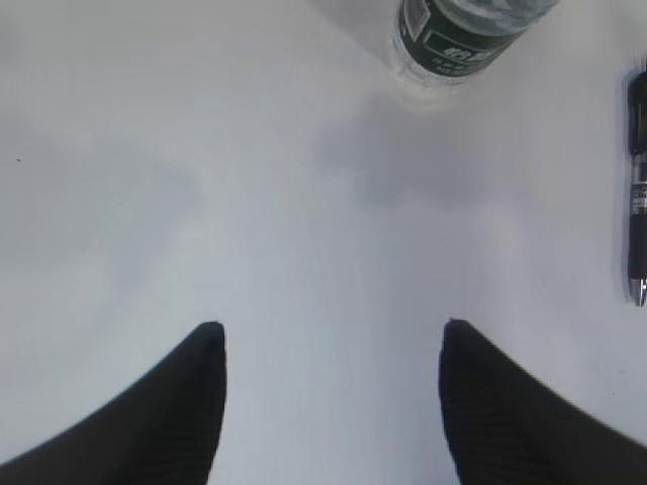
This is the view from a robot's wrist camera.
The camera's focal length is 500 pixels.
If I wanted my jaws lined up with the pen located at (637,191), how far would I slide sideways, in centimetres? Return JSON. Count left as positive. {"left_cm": -17.4}
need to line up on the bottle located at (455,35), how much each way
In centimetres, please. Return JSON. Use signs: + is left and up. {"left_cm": -5.2, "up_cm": 7.2}
